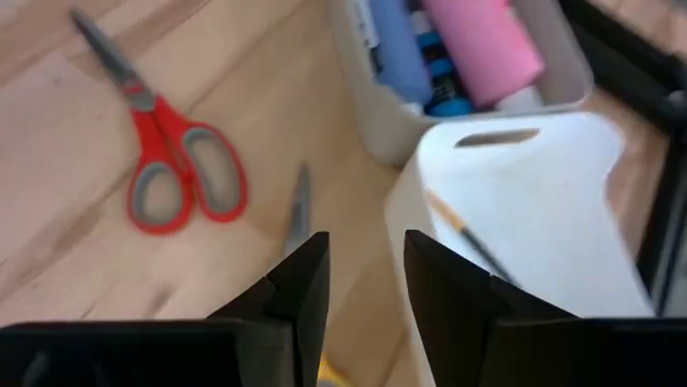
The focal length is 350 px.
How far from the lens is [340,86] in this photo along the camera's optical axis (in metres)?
0.28

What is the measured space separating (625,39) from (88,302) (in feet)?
1.62

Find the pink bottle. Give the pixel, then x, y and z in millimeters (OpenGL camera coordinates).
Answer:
(483, 43), at (97, 101, -235)

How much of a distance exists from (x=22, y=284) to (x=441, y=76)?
0.30 m

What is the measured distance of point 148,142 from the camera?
229mm

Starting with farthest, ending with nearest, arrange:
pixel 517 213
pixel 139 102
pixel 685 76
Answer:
pixel 685 76
pixel 517 213
pixel 139 102

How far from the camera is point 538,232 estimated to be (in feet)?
0.85

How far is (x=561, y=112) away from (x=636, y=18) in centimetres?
29.7

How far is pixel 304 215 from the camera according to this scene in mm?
238

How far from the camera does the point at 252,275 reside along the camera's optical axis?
222 millimetres

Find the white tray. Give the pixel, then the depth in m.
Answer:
(537, 204), 0.262 m

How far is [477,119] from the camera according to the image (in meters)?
0.19

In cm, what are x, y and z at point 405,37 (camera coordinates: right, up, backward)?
(4.5, 10.8, -24.2)

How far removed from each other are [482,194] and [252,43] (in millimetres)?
215

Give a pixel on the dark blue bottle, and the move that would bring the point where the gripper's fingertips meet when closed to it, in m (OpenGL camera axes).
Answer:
(441,81), offset (0.063, 0.100, -0.146)

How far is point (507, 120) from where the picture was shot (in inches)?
7.79

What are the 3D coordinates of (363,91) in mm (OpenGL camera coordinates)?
(15, 68, -238)

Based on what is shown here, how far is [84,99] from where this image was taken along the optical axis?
0.24 m

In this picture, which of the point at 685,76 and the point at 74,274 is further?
the point at 685,76

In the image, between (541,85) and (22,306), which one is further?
(541,85)

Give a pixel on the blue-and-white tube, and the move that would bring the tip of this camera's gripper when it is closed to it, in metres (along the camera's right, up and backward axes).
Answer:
(392,55), offset (0.024, 0.111, -0.125)
